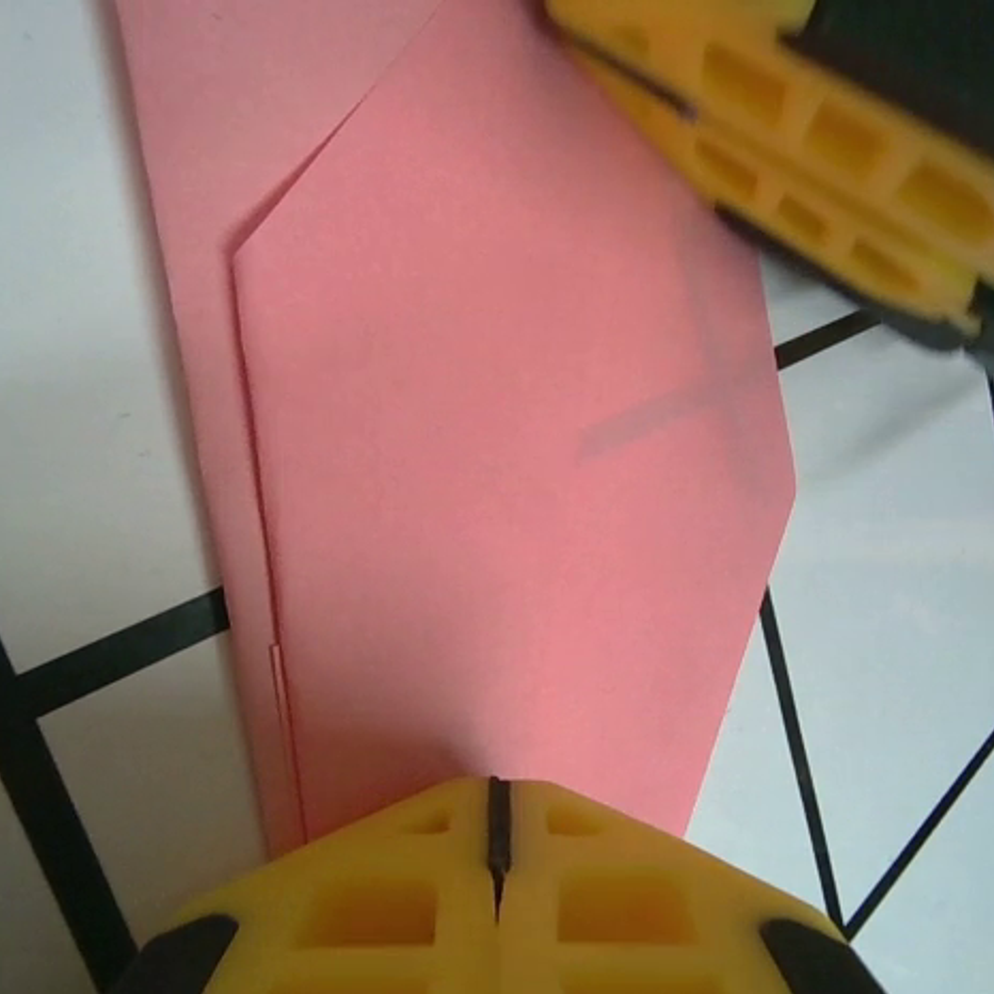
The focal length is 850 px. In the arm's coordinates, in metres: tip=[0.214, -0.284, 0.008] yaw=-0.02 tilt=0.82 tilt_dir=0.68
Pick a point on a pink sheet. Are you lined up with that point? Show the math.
Pink sheet: at (491, 389)
Spot straight below the gripper: (473, 814)
Gap right in the image ≈ 0.002 m
Gap up in the image ≈ 0.049 m
Image right, in the arm's axes = (cos(yaw), sin(yaw)) = (cos(-0.02), sin(-0.02)) = (1.000, -0.020)
Image up, in the arm's axes = (-sin(yaw), cos(yaw)) = (0.020, 1.000)
Move = gap right × image right + gap up × image up = 0.002 × (1.000, -0.020) + 0.049 × (0.020, 1.000) = (0.003, 0.049) m
Goal = tip + move = (0.214, -0.284) + (0.003, 0.049) = (0.217, -0.235) m
Distance to move = √(0.003² + 0.049²) = 0.049 m
Lined up (within 0.02 m)? 0.049 ≥ 0.02, so no
